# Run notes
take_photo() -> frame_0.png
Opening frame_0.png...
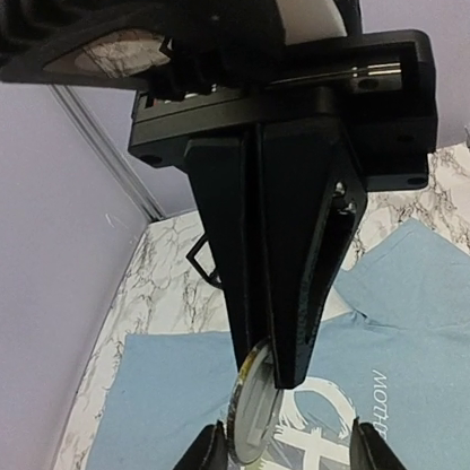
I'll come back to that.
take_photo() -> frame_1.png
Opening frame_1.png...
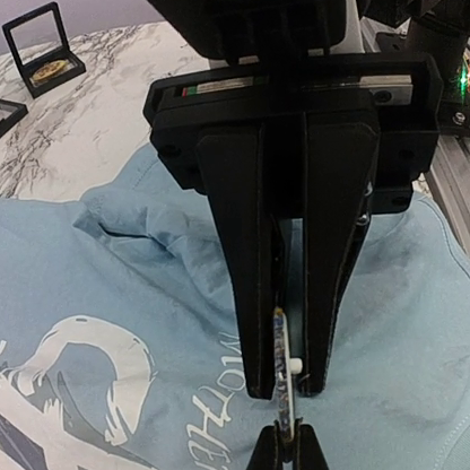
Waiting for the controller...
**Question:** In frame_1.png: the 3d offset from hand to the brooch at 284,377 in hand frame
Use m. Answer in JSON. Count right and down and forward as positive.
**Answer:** {"right_m": -0.001, "down_m": -0.017, "forward_m": 0.009}

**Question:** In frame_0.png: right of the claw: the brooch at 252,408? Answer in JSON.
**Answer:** {"answer": false}

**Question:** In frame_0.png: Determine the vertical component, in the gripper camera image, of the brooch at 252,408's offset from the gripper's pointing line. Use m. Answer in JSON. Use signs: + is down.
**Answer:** {"down_m": -0.001}

